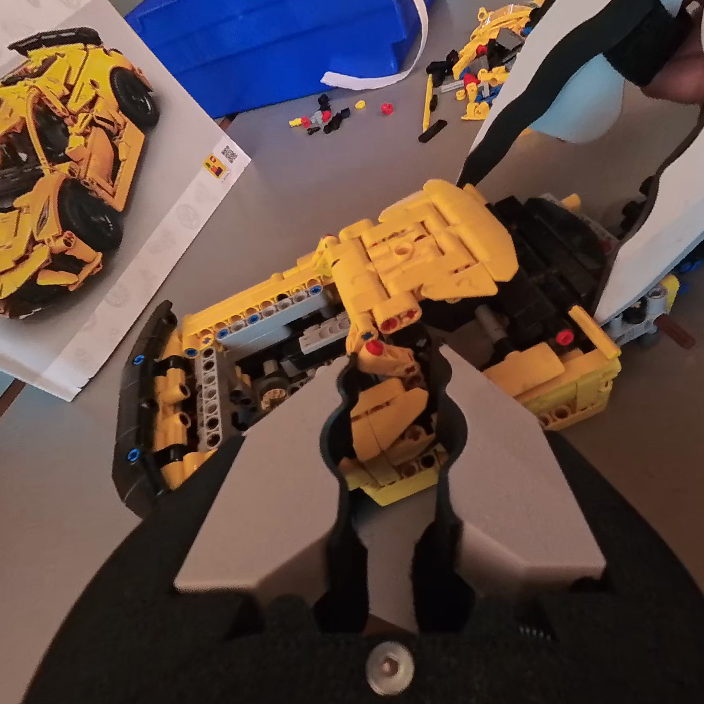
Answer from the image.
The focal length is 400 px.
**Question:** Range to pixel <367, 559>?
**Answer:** 6.1 inches

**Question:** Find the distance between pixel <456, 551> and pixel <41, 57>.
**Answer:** 15.8 inches

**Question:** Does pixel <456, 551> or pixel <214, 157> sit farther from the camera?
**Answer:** pixel <214, 157>

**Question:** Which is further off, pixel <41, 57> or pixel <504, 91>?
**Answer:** pixel <41, 57>

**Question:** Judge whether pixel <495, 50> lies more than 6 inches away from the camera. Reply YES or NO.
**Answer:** YES

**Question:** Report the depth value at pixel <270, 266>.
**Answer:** 12.0 inches

